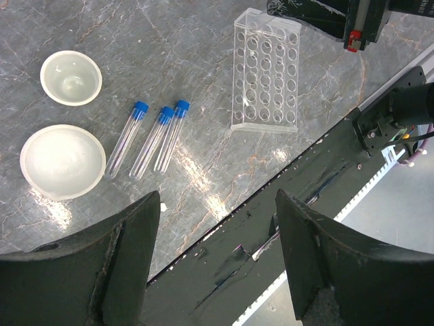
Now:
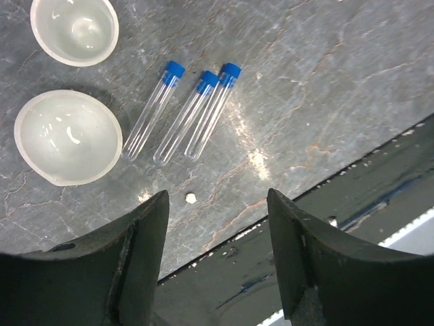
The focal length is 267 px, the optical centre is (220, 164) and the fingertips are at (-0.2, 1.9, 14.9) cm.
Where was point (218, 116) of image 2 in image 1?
[176, 140]
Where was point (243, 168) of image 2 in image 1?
[201, 179]
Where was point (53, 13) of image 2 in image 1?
[57, 68]
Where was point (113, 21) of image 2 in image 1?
[97, 74]
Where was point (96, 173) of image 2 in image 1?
[85, 188]
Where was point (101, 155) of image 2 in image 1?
[88, 173]
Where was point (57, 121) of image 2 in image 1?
[53, 150]
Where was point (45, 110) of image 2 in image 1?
[45, 141]
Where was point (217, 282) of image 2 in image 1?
[193, 282]
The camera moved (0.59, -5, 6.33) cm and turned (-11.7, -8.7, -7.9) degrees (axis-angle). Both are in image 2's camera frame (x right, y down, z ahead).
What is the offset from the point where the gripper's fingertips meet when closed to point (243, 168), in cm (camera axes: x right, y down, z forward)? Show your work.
Match in image 1: (201, 179)
Lens distortion: small
With the camera's turn undone = (201, 179) rotated by (11.7, 8.7, 7.9) degrees = (244, 124)
Parallax in y = 124 − 168 = -44 px
Pixels from centre = 124 − 164 = -40 px
Depth = (focal length × move down − pixels from centre × move ahead) / parallax = (267 × (-5) − (-40) × 6.33) / (-44) = (-1335 − (-253.2)) / (-44) = -1081.8 / (-44) = 24.6 cm
Right of the camera = (x − centre x) × depth / focal length = (243 − 220) × 24.6 / 267 = 2.1 cm
Down from the camera = (y − centre y) × depth / focal length = (168 − 164) × 24.6 / 267 = 0.4 cm
From the fingertips = (right, down, depth) − fingertips = (2.1, 0.4, 24.6) − (-0.2, 1.9, 14.9) = (2.3, -1.5, 9.7) cm
Would the fingertips close on that exact spot? no
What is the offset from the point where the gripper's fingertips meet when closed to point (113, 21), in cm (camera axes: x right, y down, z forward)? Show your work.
Match in image 1: (97, 74)
Lens distortion: small
With the camera's turn undone = (97, 74) rotated by (11.7, 8.7, 7.9) degrees = (151, 0)
Parallax in x = 151 − 113 = 38 px
Pixels from centre = 151 − 220 = -69 px
Depth = (focal length × move right − pixels from centre × move ahead) / parallax = (267 × 0.59 − (-69) × 6.33) / 38 = (157.53 − (-436.77)) / 38 = 594.3 / 38 = 15.6 cm
Right of the camera = (x − centre x) × depth / focal length = (113 − 220) × 15.6 / 267 = -6.3 cm
Down from the camera = (y − centre y) × depth / focal length = (21 − 164) × 15.6 / 267 = -8.4 cm
From the fingertips = (right, down, depth) − fingertips = (-6.3, -8.4, 15.6) − (-0.2, 1.9, 14.9) = (-6.1, -10.3, 0.7) cm
Would the fingertips close on that exact spot? no
